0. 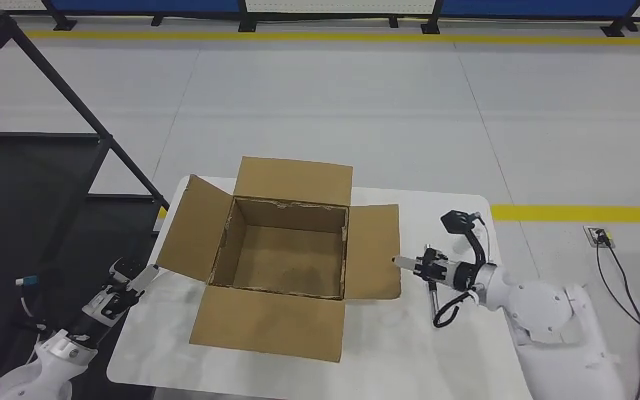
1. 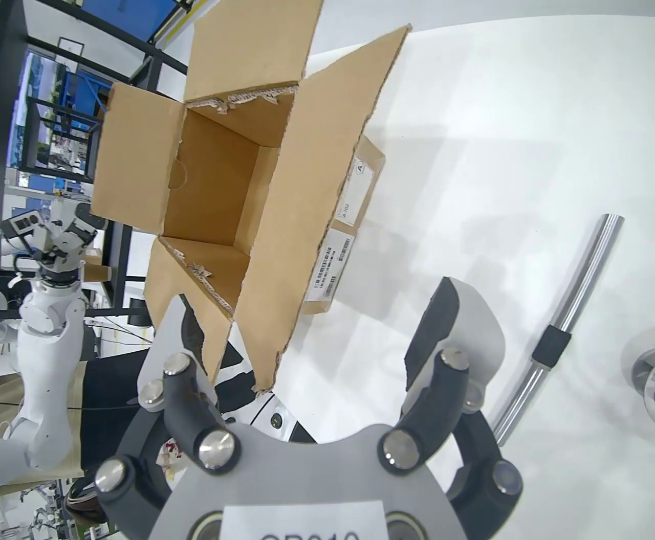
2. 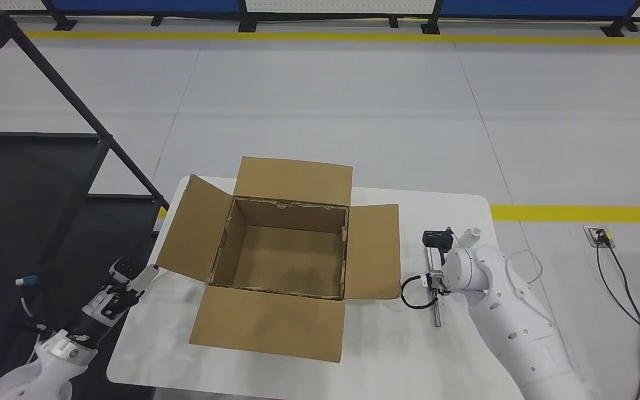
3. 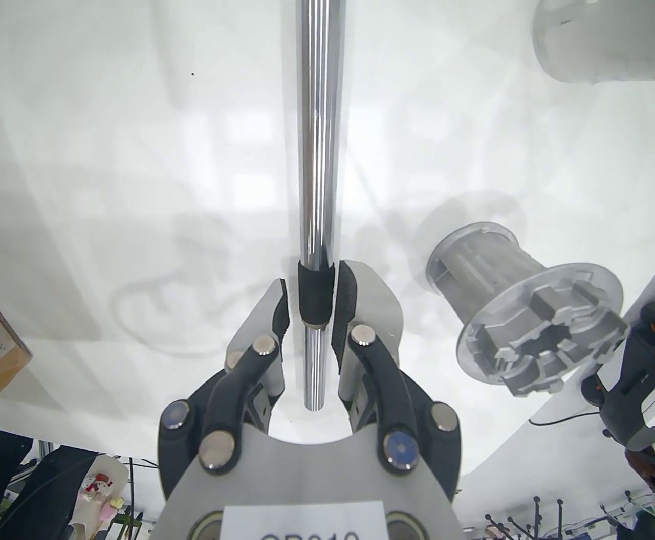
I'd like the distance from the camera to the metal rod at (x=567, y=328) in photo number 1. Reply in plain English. I'd say 200 millimetres.
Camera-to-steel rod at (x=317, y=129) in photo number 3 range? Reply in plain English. About 82 millimetres from the camera.
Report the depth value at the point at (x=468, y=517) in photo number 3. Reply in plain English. It's roughly 2113 millimetres from the lens.
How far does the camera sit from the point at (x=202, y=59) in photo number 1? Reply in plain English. Maybe 344 millimetres.
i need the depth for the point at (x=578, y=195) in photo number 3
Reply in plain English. Depth: 107 millimetres.
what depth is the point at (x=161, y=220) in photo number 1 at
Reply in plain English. About 424 millimetres.
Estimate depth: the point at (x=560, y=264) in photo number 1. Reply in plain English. 207 millimetres or so.
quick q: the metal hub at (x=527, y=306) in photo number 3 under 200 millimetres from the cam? yes
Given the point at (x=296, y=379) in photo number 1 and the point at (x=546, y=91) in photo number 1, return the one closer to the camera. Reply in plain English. Pretty sure it's the point at (x=546, y=91) in photo number 1.
